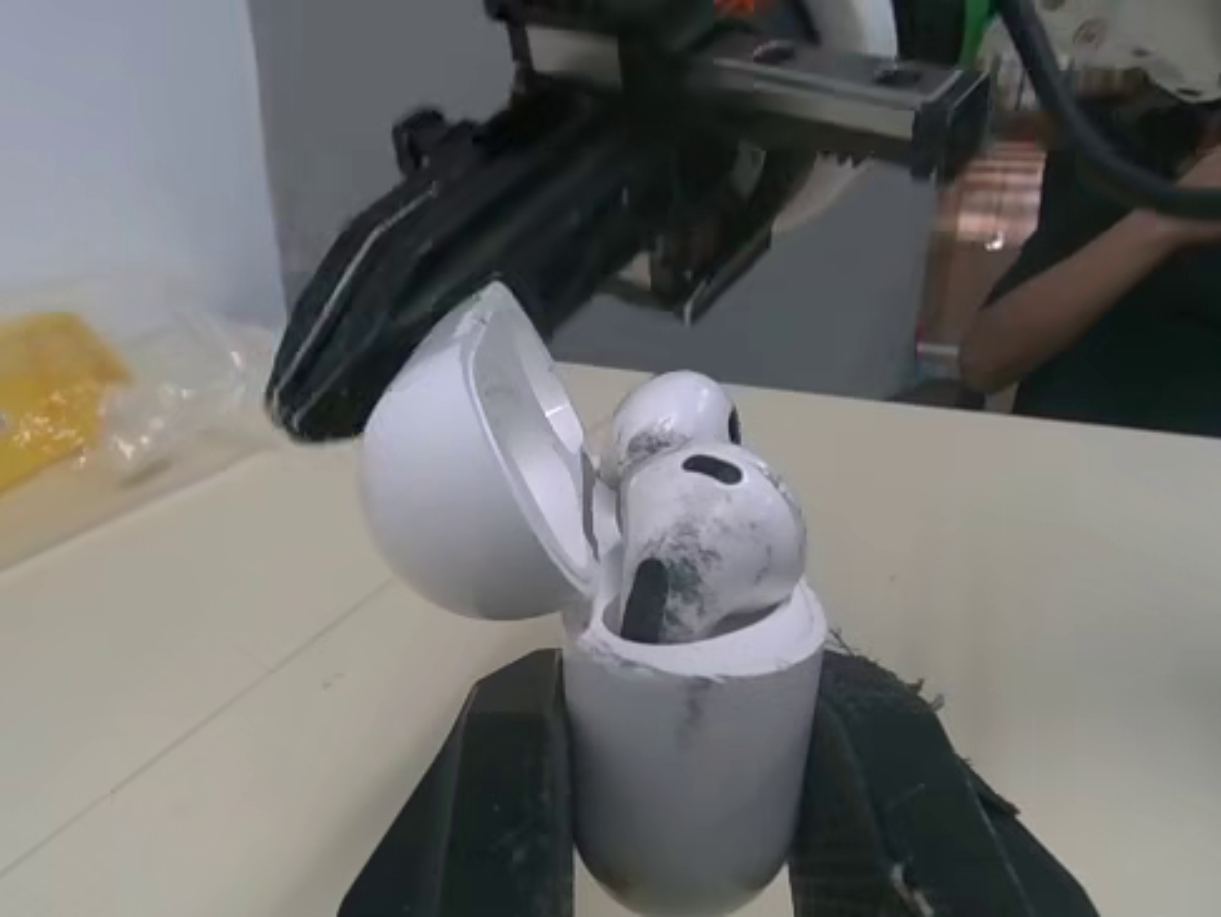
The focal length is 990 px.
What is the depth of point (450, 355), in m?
0.081
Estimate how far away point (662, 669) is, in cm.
6.9
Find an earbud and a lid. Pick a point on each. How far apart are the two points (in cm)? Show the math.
Earbud: pixel (712, 528), depth ≈ 7.1 cm
Lid: pixel (478, 466), depth ≈ 7.8 cm
Gap in the image plane ≈ 1.9 cm
Depth gap = 7.8 − 7.1 = 0.7 cm
Total distance = √(gap in the image plane² + depth gap²) = √(1.9² + 0.7²) = 2.0 cm
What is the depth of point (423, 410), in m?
0.079
